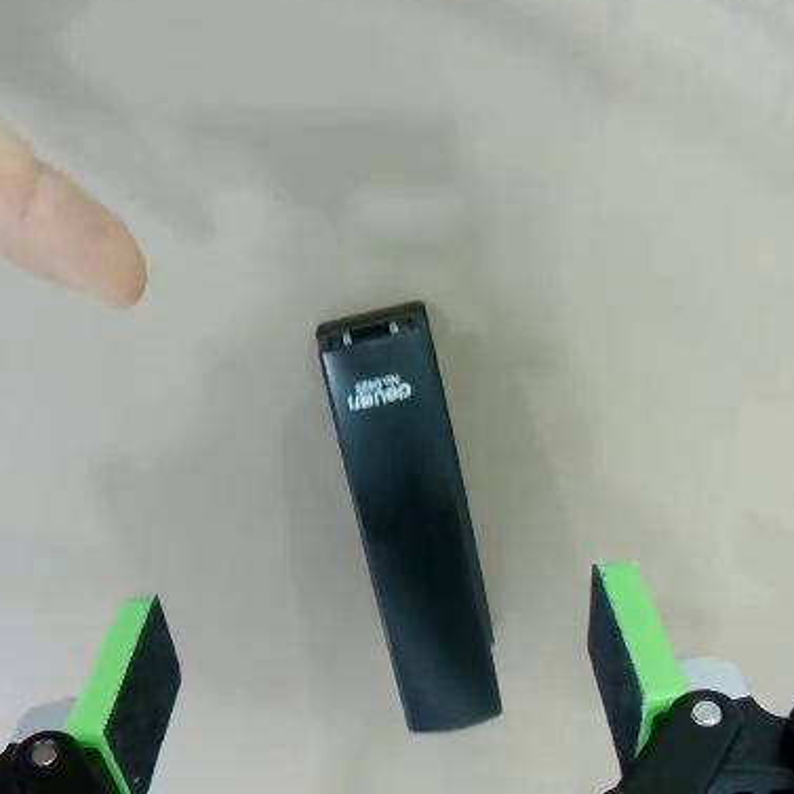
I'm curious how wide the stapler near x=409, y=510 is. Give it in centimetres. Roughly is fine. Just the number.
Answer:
3
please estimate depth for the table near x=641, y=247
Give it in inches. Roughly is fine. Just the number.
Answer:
8
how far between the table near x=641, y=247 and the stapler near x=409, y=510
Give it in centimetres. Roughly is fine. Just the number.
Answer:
11
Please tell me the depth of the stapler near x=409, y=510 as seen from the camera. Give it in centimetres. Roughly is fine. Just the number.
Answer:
19
